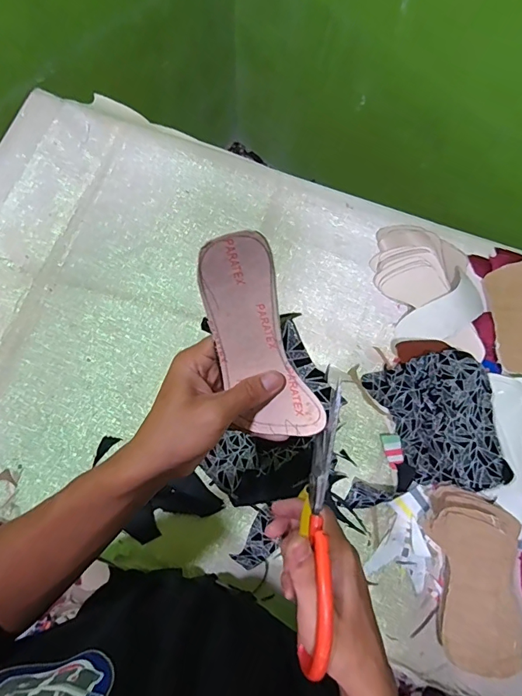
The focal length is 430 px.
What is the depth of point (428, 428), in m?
0.530
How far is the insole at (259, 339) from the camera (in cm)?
30.9
